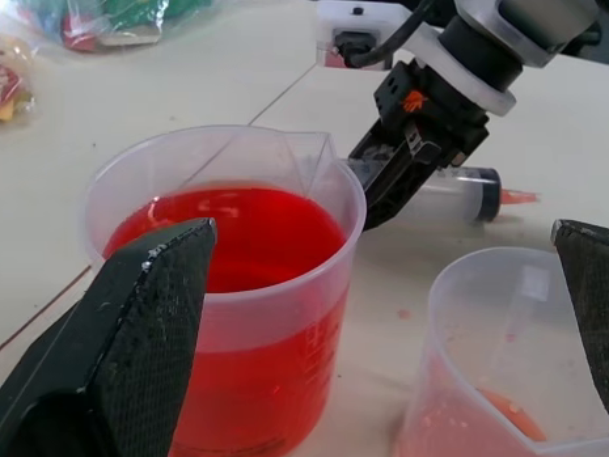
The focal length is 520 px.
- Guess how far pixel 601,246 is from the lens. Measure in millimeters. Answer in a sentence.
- That's 78 mm.
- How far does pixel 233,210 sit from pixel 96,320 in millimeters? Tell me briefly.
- Around 151 mm, point to point.
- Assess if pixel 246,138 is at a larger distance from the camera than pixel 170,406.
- Yes.
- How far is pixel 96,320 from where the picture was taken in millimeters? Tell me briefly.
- Approximately 65 mm.
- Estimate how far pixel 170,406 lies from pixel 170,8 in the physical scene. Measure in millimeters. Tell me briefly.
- ~522 mm
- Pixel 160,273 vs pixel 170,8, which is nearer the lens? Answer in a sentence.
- Pixel 160,273 is nearer the lens.
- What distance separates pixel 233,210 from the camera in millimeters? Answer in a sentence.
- That's 215 mm.
